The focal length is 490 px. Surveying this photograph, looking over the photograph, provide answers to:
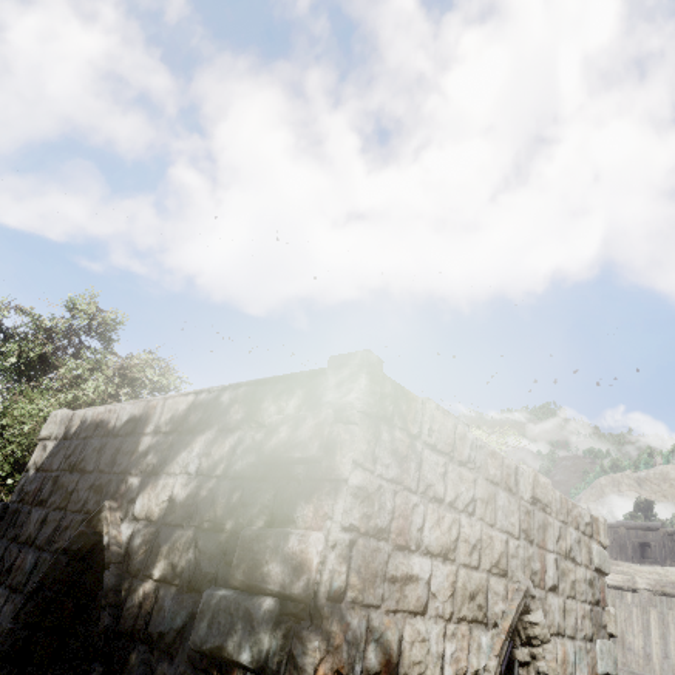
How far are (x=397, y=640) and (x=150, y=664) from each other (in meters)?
1.81

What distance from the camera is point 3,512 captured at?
23.3ft

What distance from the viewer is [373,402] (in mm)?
3744

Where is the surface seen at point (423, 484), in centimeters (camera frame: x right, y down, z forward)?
(74, 124, 416)

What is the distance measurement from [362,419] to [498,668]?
276cm

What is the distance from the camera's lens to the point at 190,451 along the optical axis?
4869mm

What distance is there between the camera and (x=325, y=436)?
12.2 ft

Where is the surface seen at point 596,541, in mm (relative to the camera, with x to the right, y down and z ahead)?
(3828, 3024, 7142)

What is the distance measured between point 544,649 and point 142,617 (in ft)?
13.0

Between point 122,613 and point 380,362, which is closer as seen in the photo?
point 380,362

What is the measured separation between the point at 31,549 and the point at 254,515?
146 inches

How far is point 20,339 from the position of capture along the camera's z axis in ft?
38.9

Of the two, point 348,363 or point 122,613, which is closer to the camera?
point 348,363

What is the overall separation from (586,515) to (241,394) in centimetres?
539

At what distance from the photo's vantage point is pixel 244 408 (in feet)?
15.1

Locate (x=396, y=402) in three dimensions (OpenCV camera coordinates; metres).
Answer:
(0.50, 0.55, 4.05)

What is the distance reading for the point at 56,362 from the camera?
12107mm

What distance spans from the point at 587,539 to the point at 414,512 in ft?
14.2

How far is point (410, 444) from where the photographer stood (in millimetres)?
4102

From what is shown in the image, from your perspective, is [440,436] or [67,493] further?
[67,493]

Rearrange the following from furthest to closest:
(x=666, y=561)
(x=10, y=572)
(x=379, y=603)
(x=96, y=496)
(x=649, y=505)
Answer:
(x=649, y=505) → (x=666, y=561) → (x=10, y=572) → (x=96, y=496) → (x=379, y=603)

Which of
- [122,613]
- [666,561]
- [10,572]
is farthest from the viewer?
[666,561]

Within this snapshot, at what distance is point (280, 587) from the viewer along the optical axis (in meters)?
3.33
